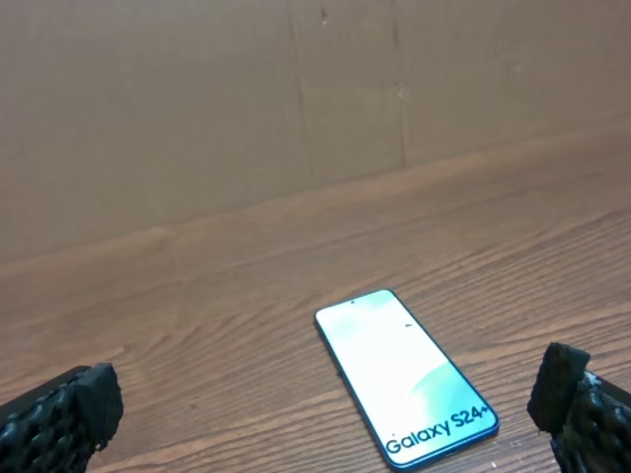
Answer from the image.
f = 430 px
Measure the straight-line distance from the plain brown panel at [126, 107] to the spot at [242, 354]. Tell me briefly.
About 363 mm, straight-line.
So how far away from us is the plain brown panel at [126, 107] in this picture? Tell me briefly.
Roughly 533 mm from the viewpoint.
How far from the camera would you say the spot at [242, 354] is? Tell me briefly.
Depth: 350 mm.
